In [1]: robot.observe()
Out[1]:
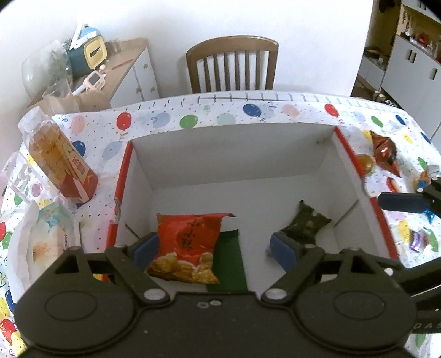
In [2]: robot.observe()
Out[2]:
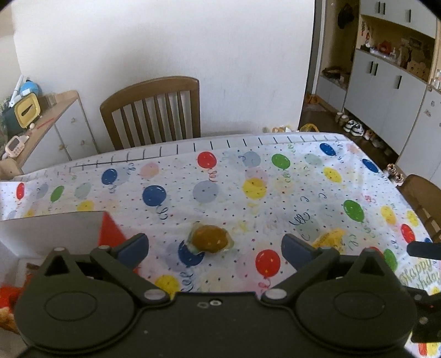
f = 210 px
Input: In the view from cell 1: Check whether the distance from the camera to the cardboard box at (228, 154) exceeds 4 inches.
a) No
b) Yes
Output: b
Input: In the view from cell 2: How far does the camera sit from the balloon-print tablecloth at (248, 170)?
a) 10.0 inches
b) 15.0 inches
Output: b
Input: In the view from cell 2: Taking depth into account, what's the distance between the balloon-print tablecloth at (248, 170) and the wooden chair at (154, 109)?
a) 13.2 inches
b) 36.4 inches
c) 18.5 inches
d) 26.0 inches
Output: d
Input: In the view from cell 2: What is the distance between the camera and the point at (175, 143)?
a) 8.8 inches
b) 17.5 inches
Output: b
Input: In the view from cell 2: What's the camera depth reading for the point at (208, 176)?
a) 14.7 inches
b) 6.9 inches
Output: a
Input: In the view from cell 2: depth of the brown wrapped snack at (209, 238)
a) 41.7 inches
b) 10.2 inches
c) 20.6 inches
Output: b
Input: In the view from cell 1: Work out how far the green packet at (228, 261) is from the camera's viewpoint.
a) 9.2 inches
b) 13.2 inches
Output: a
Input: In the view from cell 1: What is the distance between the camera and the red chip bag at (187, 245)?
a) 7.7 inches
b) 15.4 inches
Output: a
